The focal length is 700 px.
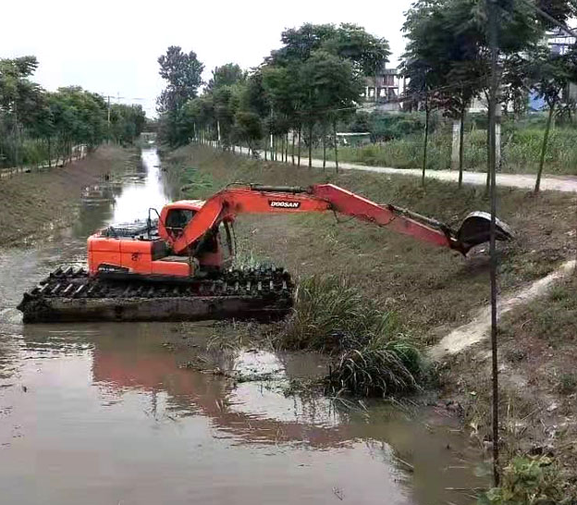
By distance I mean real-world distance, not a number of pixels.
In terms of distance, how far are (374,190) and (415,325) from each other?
1071 centimetres

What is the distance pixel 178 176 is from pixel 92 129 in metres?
7.95

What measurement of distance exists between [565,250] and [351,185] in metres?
12.8

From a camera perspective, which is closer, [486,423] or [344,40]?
[486,423]

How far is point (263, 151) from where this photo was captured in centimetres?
5080

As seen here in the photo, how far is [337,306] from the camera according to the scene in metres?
11.7

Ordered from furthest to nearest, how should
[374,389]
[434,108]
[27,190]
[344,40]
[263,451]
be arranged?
[27,190]
[344,40]
[434,108]
[374,389]
[263,451]

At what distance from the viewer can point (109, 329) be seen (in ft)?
42.7

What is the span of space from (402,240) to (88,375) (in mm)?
7941

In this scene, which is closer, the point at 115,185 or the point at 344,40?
the point at 344,40

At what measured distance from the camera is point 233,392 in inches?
398

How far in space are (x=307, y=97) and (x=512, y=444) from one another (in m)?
18.8

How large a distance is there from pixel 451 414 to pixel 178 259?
687 centimetres

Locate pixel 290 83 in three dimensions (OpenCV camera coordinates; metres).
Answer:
(0.08, -6.14, 25.75)

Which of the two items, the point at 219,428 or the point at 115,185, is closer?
the point at 219,428

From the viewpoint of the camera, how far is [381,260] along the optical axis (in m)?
15.5

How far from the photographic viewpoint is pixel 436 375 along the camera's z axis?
10025mm

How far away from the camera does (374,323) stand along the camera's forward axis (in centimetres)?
1129

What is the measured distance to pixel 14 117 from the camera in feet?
125

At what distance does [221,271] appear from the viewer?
14.4 meters

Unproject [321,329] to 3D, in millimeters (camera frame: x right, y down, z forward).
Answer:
(540, 1274, 11578)

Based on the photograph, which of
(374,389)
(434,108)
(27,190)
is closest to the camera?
(374,389)

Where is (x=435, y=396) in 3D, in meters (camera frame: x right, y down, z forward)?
(2.01, 1.96, 9.62)
